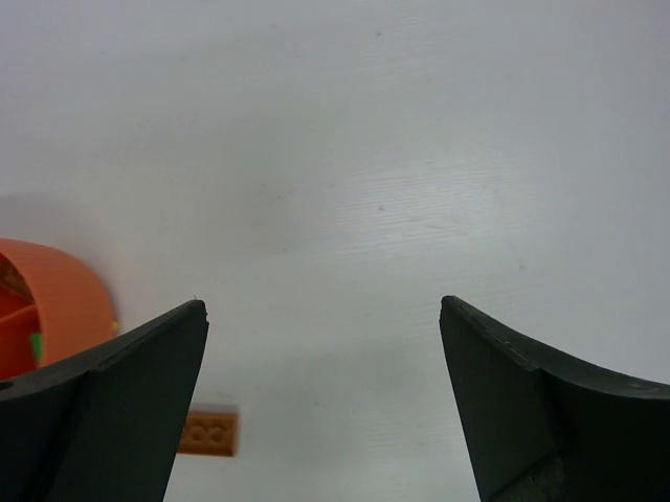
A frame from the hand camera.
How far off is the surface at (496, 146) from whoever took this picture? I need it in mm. About 346 mm.
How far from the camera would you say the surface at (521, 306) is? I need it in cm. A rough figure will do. Roughly 33 cm from the viewpoint.
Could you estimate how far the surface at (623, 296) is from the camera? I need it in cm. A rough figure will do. That's 33 cm.
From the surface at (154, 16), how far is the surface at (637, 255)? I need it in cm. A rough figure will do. Approximately 47 cm.
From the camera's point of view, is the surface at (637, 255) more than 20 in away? No
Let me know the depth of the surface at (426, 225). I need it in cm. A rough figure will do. Depth: 34 cm.
